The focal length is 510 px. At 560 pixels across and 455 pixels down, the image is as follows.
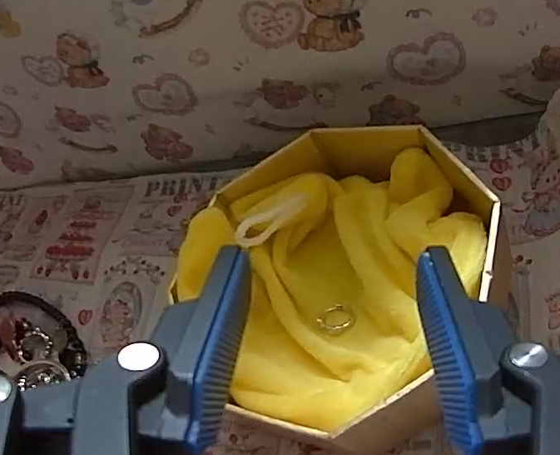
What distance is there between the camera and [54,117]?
28.2 centimetres

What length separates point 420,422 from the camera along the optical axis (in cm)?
15.4

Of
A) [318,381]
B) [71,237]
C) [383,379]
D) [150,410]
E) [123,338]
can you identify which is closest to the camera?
[150,410]

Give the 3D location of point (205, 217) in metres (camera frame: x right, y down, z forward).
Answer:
(-0.029, -0.004, 0.200)

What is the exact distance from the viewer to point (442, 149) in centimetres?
17.5

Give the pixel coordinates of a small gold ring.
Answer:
[334, 318]

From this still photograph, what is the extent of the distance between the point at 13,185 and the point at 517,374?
38.0cm

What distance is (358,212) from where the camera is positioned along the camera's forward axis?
0.666 feet

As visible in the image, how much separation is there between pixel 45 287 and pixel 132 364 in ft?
0.753

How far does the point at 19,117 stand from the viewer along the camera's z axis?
0.950 feet

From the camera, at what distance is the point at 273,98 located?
24.6cm

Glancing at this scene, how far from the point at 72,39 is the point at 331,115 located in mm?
137

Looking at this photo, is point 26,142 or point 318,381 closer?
point 318,381

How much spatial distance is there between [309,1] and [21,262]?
24.1cm

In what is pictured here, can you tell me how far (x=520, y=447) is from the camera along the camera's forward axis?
0.068 metres

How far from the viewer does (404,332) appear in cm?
16.4

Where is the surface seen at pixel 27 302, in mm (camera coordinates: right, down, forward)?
(-151, 50, 278)

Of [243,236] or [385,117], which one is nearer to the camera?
[243,236]
